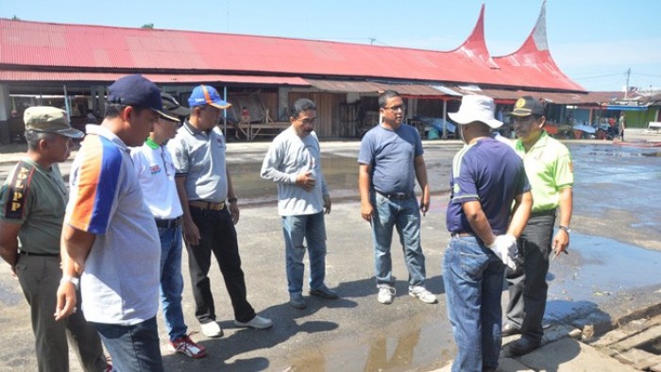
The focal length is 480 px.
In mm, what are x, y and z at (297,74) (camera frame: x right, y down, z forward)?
(-1614, -5542, 23547)

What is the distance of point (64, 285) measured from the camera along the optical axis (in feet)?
6.53

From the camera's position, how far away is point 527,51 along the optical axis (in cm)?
3788

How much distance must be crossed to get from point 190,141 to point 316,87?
19254 millimetres

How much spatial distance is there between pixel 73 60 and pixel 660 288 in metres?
21.2

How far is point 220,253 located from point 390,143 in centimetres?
184

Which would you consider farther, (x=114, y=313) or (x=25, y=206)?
(x=25, y=206)

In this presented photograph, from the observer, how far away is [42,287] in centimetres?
264

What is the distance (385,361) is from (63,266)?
2337 millimetres

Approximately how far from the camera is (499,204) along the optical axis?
286 centimetres

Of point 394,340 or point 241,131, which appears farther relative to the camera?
point 241,131

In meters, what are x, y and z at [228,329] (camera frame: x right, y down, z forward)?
(-0.84, 1.18, 3.91)

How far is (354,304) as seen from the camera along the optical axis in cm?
445

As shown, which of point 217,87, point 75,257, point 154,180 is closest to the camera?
point 75,257

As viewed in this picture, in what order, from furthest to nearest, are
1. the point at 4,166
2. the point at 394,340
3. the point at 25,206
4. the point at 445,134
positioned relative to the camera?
the point at 445,134, the point at 4,166, the point at 394,340, the point at 25,206

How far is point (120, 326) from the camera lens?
205 centimetres

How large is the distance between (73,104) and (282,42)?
11.6 m

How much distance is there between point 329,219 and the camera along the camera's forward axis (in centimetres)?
782

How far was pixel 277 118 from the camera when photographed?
2414 cm

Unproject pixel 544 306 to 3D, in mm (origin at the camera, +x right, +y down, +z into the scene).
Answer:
(1602, 902, 3561)

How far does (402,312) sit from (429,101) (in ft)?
86.1

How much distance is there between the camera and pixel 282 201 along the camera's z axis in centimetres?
437

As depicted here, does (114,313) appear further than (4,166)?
No
